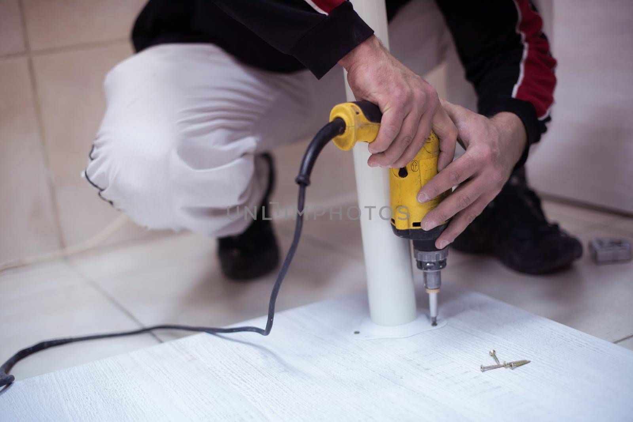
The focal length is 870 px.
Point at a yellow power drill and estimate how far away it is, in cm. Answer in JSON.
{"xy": [402, 192], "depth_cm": 104.5}
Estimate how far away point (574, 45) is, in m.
1.548
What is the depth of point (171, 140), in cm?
121.6
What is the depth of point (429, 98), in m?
0.998
